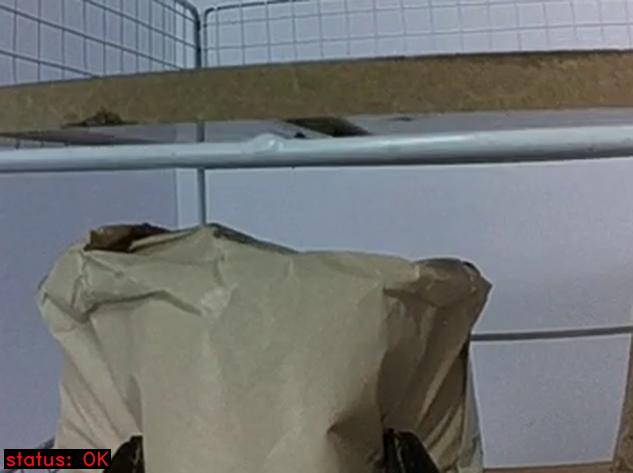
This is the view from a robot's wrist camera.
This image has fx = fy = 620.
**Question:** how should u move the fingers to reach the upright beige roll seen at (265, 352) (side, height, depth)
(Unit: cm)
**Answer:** 0.0 cm right, 3.0 cm up, 0.2 cm back

